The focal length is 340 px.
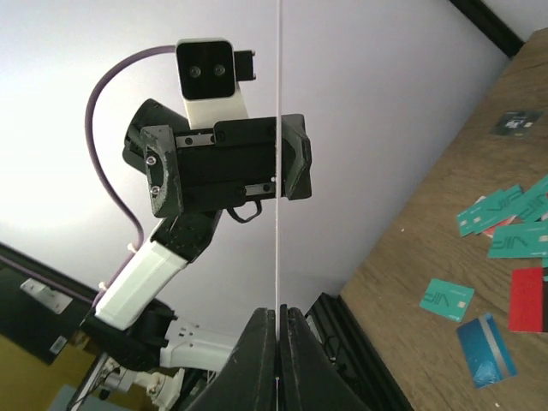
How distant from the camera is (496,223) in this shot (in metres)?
0.52

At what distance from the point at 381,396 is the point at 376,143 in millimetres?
525

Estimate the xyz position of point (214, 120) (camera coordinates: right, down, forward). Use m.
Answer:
(-0.047, -0.070, 0.273)

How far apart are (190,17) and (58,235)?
547 mm

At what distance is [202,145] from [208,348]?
1.190 feet

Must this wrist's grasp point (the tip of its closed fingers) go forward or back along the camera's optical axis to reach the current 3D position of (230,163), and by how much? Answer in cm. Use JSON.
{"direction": "forward", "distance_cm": 17.8}

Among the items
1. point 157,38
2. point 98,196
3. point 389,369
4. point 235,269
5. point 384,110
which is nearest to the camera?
point 389,369

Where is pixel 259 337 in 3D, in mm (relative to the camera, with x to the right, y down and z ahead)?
(-3, 29, 73)

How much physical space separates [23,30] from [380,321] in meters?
0.86

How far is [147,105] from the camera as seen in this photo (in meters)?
0.33

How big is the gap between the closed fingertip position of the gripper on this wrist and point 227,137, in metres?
0.19

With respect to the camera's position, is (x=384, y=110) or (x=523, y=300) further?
(x=384, y=110)

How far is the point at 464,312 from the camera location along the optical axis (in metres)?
0.48

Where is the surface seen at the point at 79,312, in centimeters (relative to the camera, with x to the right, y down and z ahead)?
(-49.2, 27.4, 84.3)

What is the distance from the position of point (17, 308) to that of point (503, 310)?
974 millimetres

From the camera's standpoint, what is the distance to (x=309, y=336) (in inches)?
2.90

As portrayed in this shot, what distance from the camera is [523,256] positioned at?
17.63 inches

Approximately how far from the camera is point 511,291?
0.44m

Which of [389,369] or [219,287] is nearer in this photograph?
[389,369]

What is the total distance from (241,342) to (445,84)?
86.8cm

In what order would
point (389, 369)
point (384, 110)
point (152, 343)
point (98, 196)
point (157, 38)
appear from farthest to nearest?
1. point (384, 110)
2. point (98, 196)
3. point (157, 38)
4. point (389, 369)
5. point (152, 343)

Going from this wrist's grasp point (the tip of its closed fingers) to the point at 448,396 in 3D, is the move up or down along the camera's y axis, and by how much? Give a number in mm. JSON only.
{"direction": "down", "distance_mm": 217}

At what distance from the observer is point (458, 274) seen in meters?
0.53

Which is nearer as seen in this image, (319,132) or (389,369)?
(389,369)

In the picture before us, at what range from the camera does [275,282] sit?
84.4 centimetres

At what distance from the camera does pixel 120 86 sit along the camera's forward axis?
65.8cm

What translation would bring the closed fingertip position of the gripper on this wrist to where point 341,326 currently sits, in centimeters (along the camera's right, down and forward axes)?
(14.7, 22.6, 62.1)
